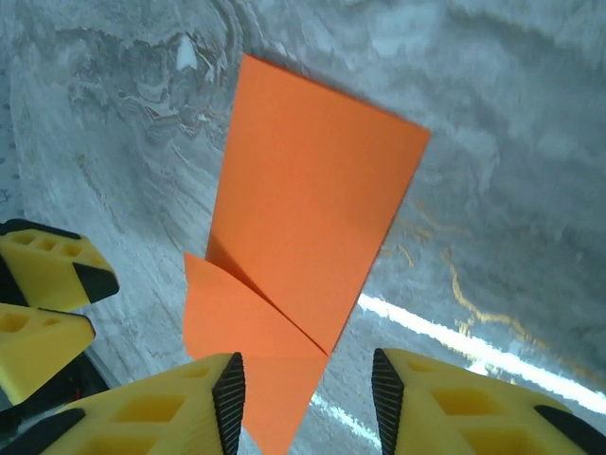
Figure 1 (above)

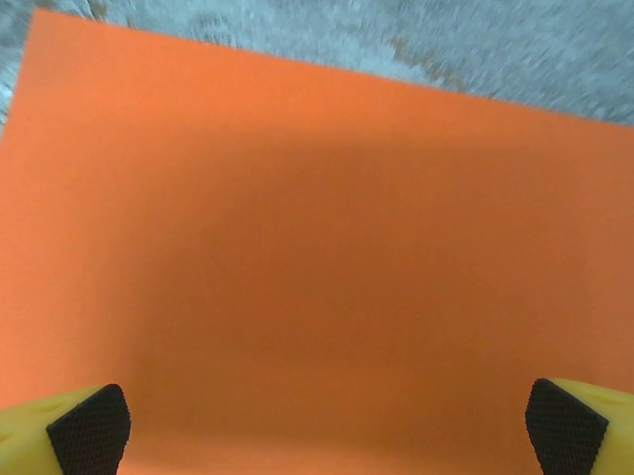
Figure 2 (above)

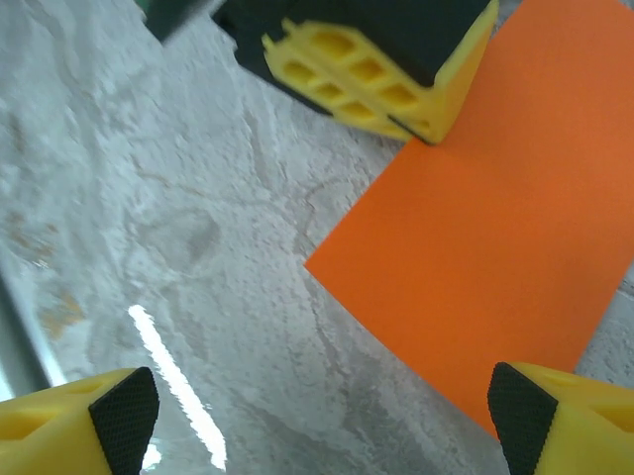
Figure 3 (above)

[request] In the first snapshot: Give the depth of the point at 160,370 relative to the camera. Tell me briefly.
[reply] I'd say 29.0 centimeters.
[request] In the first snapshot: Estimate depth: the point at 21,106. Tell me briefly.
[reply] About 50.6 centimeters from the camera.
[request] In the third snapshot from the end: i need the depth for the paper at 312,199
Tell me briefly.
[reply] The paper at 312,199 sits about 15.1 centimeters away.
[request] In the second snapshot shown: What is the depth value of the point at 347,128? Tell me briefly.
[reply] Approximately 11.1 centimeters.
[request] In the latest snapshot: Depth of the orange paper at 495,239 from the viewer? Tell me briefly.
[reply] Looks like 14.4 centimeters.
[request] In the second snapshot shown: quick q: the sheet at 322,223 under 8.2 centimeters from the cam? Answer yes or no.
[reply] No.
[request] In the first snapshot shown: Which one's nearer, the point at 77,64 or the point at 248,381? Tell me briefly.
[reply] It's the point at 248,381.
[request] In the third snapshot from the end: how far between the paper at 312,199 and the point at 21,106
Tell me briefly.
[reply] I'd say 55.3 centimeters.
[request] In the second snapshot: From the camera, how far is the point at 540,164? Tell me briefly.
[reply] 10.7 centimeters from the camera.
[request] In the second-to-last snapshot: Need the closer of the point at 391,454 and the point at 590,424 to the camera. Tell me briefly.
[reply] The point at 590,424 sits closer.
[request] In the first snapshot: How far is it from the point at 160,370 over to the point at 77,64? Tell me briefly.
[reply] About 27.4 centimeters.
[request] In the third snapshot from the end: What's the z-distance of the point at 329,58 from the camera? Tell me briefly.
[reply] Estimated at 13.5 centimeters.
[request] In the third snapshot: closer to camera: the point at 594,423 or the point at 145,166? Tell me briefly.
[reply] The point at 594,423 is the nearer one.
